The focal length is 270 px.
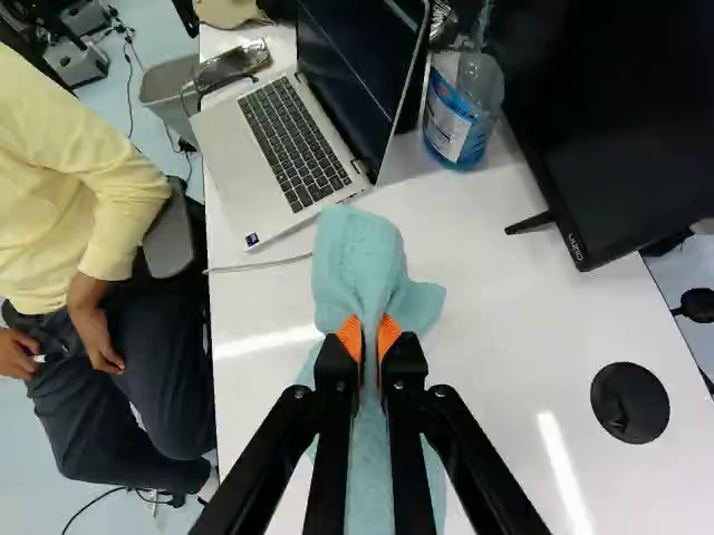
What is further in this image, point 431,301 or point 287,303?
point 287,303

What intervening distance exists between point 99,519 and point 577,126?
1919 millimetres

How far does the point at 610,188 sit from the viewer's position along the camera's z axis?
0.811ft

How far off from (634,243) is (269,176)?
463 millimetres

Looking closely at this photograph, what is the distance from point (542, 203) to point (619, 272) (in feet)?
0.436

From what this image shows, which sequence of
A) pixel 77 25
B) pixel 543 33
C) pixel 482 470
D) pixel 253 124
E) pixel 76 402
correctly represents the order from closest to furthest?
pixel 482 470 < pixel 543 33 < pixel 253 124 < pixel 76 402 < pixel 77 25

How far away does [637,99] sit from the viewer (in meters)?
0.203

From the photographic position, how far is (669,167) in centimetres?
19.2

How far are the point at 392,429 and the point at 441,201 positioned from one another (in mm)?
358

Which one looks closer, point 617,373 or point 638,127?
point 638,127

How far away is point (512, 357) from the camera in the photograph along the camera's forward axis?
13.01 inches

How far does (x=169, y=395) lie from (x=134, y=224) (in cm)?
34.4

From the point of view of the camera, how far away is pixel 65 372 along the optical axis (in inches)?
22.97

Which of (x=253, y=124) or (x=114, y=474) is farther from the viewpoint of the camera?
(x=114, y=474)

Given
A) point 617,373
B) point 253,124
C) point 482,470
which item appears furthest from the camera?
point 253,124

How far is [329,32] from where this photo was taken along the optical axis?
368mm

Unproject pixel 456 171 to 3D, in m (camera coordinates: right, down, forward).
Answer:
(0.139, -0.165, 0.414)

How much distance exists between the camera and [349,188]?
1.342 feet

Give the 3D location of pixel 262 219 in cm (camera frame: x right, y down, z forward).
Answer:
(-16.1, -9.0, 41.0)

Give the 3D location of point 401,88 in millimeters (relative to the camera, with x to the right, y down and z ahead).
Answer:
(36, -205, 289)

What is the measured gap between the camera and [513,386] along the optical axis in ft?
1.053

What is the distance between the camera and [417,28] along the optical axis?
242 mm

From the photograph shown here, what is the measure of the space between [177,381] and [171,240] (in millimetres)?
295
